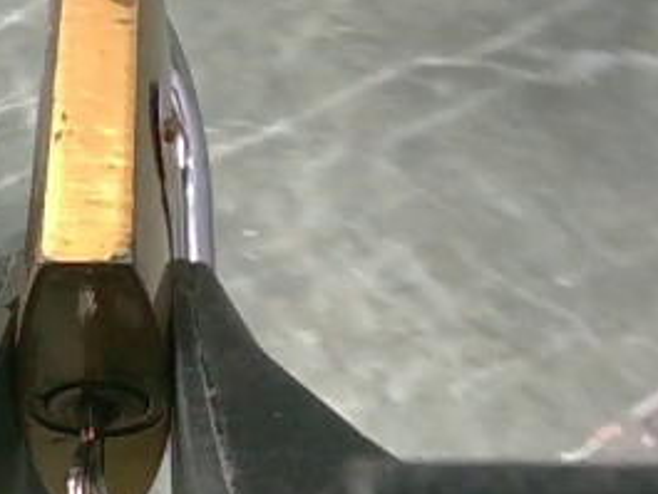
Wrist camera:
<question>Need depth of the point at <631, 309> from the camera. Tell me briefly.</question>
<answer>381 millimetres from the camera.</answer>
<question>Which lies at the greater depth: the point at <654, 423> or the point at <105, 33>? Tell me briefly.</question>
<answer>Farther: the point at <654, 423></answer>
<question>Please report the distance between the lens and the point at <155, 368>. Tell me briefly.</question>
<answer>Somewhere near 100 millimetres.</answer>
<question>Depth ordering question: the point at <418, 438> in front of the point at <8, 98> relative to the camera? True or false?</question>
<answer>True</answer>
